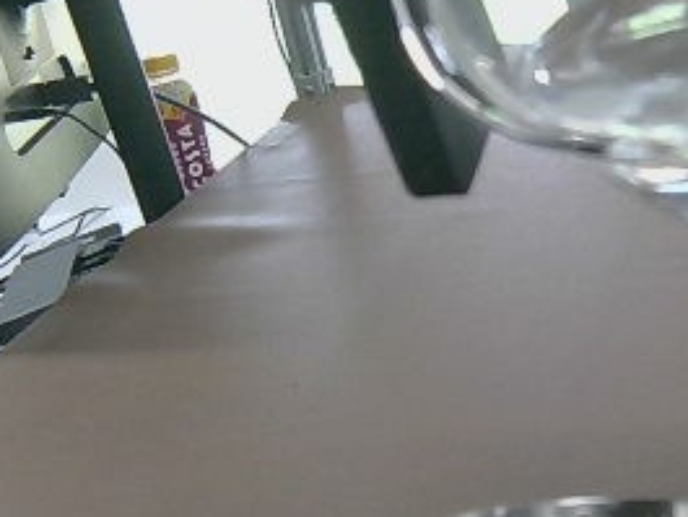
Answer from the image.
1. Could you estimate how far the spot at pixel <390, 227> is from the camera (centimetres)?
About 87.5 centimetres
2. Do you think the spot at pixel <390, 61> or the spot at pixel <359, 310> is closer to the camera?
The spot at pixel <390, 61>
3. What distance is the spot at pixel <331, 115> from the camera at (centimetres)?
About 122.4 centimetres
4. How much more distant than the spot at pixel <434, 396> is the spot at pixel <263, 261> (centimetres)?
About 25.3 centimetres
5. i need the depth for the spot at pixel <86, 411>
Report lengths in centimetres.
About 70.5 centimetres
